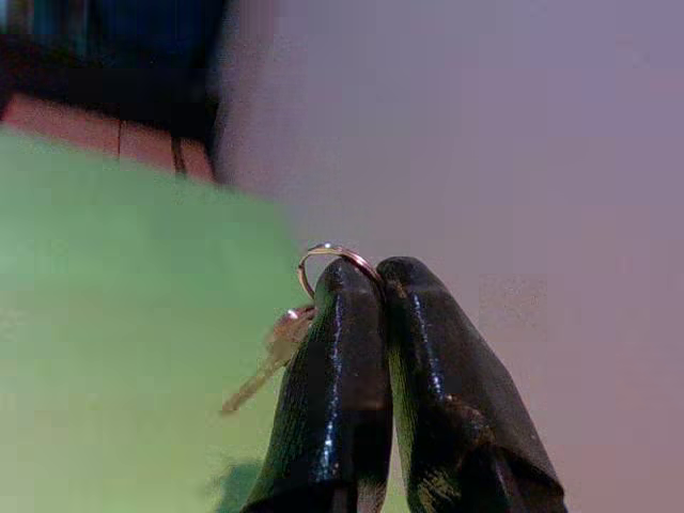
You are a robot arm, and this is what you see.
Work out how far the point at 82,453 is from the camera's viewpoint.
A. 36.1 inches
B. 8.5 inches
C. 74.6 inches
D. 17.5 inches
B
Which one's further back, the point at 370,306 or the point at 662,241?
A. the point at 370,306
B. the point at 662,241
B
Which object lies further away from the lens, the point at 217,16 or the point at 419,313?
A. the point at 217,16
B. the point at 419,313
A
Which is closer to where the photo was taken from, the point at 420,341 or the point at 66,26?
A. the point at 66,26
B. the point at 420,341
B
